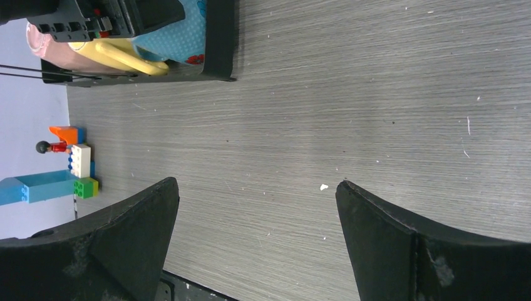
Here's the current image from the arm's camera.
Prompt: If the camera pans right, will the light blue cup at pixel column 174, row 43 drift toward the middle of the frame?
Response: no

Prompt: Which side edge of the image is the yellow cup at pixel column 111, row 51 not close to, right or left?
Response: right

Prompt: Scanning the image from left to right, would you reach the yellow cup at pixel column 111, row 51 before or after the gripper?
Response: before

